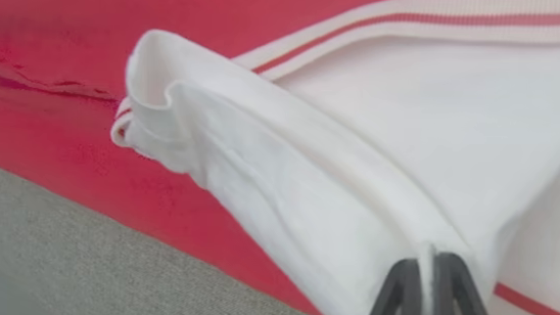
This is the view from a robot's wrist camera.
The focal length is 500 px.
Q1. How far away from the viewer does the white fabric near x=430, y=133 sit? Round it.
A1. 13 centimeters.

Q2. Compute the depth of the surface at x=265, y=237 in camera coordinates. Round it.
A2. 14 centimeters.

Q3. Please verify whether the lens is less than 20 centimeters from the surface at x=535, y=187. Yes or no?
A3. Yes.

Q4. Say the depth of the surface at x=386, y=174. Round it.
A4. 12 centimeters.

